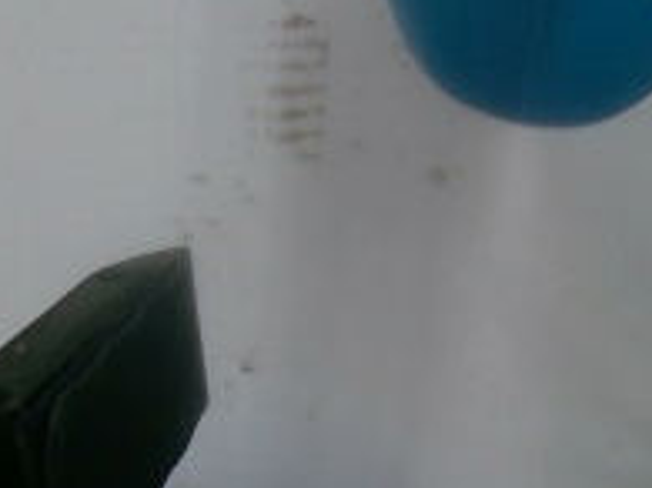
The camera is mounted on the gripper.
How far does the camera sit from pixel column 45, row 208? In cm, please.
Around 41.7 centimetres.
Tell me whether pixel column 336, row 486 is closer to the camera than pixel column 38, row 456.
Nope.
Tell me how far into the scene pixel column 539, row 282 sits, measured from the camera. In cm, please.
Around 35.5 centimetres.
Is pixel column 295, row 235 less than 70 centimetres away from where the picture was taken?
Yep.
